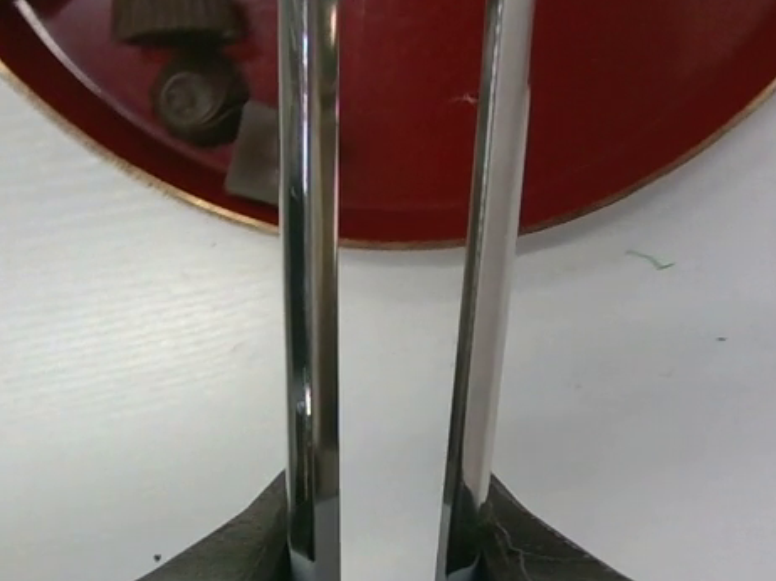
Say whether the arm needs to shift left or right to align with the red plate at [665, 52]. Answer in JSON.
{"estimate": "right"}
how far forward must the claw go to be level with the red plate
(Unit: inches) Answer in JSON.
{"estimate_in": 5.6}
